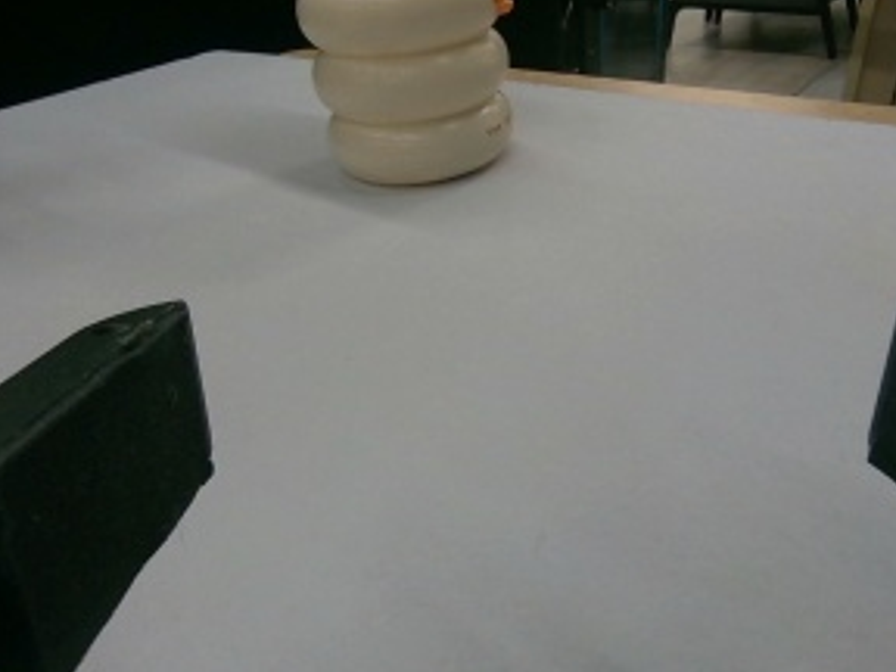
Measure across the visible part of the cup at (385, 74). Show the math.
True size ≈ 9.7 cm
Opposite edges: (312, 74), (505, 74)
Apparent size = 505 - 312 = 193 px
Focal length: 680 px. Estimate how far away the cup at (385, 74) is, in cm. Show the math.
Distance from the camera = focal length · true size / apparent size = 680 · 9.7 / 193 = 34.2 cm
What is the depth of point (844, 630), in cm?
13.9
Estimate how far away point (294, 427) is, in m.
0.208
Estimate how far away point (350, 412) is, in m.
0.212
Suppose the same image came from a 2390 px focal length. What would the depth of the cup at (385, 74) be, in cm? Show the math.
Distance from the camera = focal length · true size / apparent size = 2390 · 9.7 / 193 = 120.1 cm
